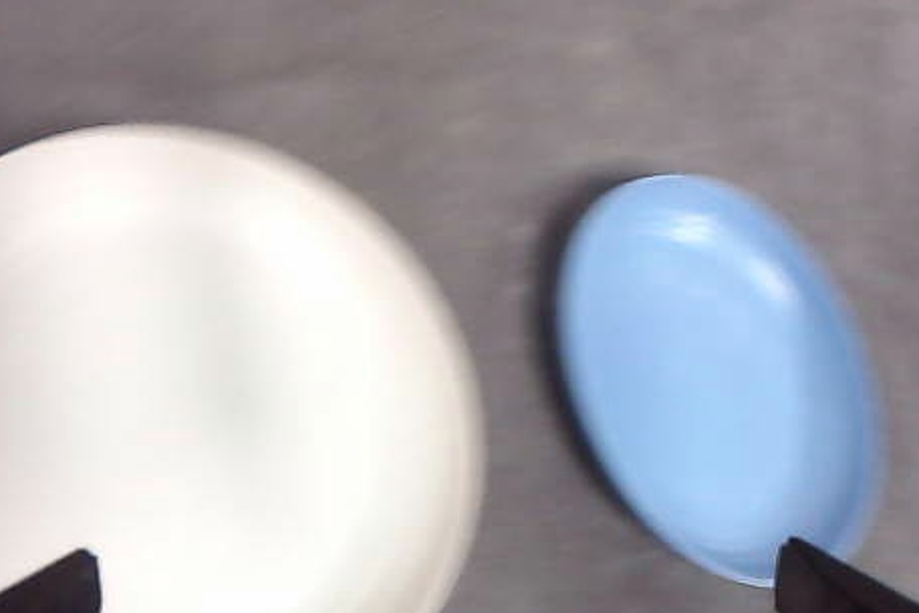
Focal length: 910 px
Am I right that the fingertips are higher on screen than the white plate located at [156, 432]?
No.
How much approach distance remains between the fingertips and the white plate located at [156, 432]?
Roughly 174 mm ahead of the tips.
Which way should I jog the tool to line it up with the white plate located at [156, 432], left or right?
It's left for the white plate located at [156, 432].
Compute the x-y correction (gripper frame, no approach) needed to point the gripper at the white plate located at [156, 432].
It's 97 mm to the left and 63 mm down in the gripper's frame.
